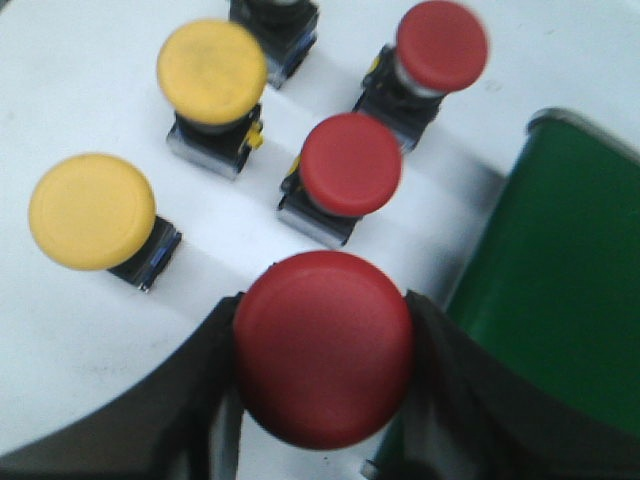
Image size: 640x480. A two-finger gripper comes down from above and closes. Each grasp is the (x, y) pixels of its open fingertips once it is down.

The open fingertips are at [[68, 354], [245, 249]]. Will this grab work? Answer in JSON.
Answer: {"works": false, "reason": "slips"}

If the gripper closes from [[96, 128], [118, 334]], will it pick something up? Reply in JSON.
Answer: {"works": true}

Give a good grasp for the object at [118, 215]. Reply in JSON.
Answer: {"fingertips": [[54, 293], [168, 167]]}

